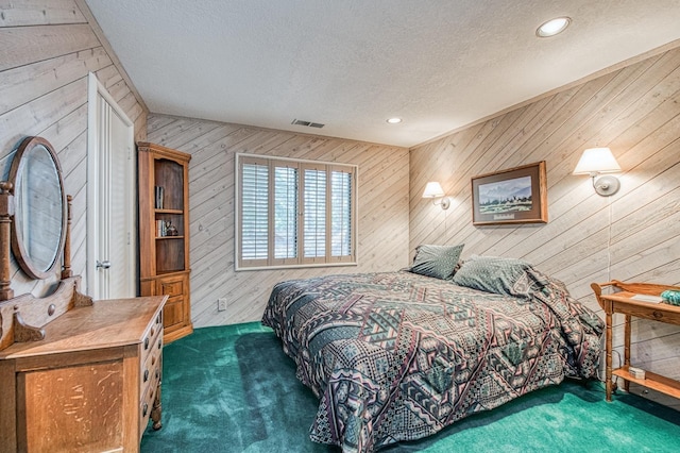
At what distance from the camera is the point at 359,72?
8.47ft

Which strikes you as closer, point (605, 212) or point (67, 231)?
point (67, 231)

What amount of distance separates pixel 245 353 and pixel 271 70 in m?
2.64

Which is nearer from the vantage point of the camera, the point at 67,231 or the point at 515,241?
the point at 67,231

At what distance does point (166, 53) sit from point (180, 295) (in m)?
2.44

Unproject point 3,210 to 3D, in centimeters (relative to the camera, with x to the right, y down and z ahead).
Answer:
(-121, -6, 109)

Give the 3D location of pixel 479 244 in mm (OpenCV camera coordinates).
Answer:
(1664, 209, 3611)

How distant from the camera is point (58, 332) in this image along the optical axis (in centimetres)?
121

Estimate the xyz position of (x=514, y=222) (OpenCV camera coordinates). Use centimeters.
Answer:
(185, -4, 320)

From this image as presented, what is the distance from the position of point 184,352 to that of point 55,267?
72.2 inches

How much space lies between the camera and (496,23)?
76.9 inches

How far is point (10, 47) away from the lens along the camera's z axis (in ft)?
4.00

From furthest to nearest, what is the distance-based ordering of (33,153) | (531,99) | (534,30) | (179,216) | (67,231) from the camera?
(179,216)
(531,99)
(534,30)
(67,231)
(33,153)

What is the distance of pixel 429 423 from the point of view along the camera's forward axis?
1.75 m

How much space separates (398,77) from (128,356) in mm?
2687

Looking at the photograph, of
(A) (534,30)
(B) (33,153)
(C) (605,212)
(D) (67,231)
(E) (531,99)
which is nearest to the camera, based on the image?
(B) (33,153)

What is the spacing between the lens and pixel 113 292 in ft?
8.13

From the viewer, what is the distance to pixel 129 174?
291cm

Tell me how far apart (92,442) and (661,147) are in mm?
3658

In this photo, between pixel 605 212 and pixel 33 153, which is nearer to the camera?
pixel 33 153

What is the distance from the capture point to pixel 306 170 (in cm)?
428

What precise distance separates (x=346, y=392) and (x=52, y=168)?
6.04ft

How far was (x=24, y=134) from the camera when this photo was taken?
1299 mm
